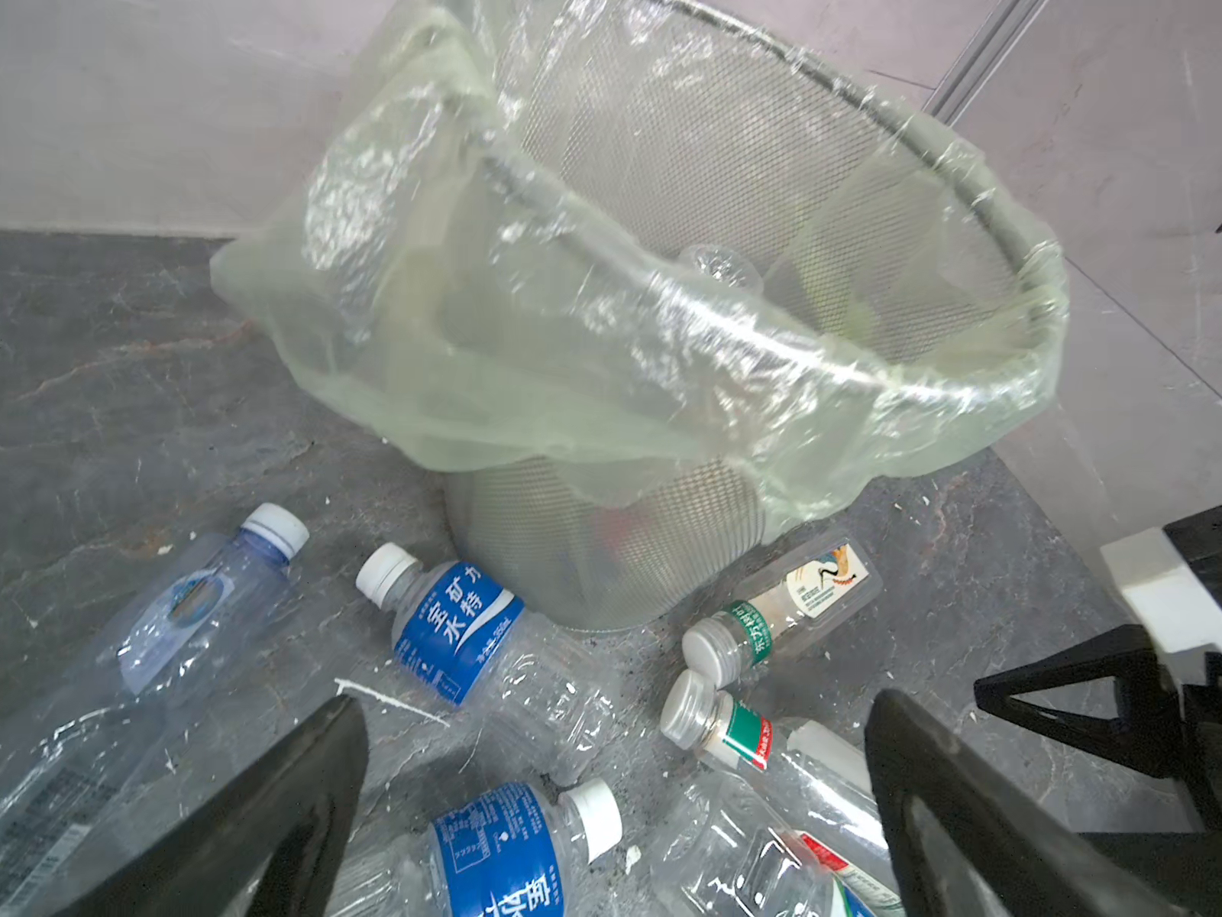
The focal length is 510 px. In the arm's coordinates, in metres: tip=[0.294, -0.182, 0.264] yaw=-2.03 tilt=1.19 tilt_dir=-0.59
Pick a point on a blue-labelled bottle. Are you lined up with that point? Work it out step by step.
Blue-labelled bottle: pixel (40, 781)
Spot straight below the gripper: (487, 835)
Offset right in the picture: about -0.177 m
Offset up in the picture: about 0.014 m
Picture right, in the arm's axes = (cos(yaw), sin(yaw)) = (cos(-2.03), sin(-2.03)) = (-0.443, -0.896)
Picture up, in the arm's axes = (-sin(yaw), cos(yaw)) = (0.896, -0.443)
Move = offset right * picture right + offset up * picture up = -0.177 * (-0.443, -0.896) + 0.014 * (0.896, -0.443) = (0.091, 0.152) m
New position = tip + move = (0.294, -0.182) + (0.091, 0.152) = (0.385, -0.030) m
Distance to move = sqrt(0.091^2 + 0.152^2) = 0.177 m
Lined up (within 0.02 m)? 0.177 >= 0.02, so no
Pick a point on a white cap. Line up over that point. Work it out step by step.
White cap: pixel (275, 523)
Spot straight below the gripper: (487, 835)
Offset right in the picture: about -0.138 m
Offset up in the picture: about 0.133 m
Picture right, in the arm's axes = (cos(yaw), sin(yaw)) = (cos(-2.03), sin(-2.03)) = (-0.443, -0.896)
Picture up, in the arm's axes = (-sin(yaw), cos(yaw)) = (0.896, -0.443)
Move = offset right * picture right + offset up * picture up = -0.138 * (-0.443, -0.896) + 0.133 * (0.896, -0.443) = (0.180, 0.065) m
New position = tip + move = (0.294, -0.182) + (0.180, 0.065) = (0.474, -0.117) m
Distance to move = sqrt(0.180^2 + 0.065^2) = 0.191 m
Lined up to begin with (within 0.02 m)? 0.191 >= 0.02, so no
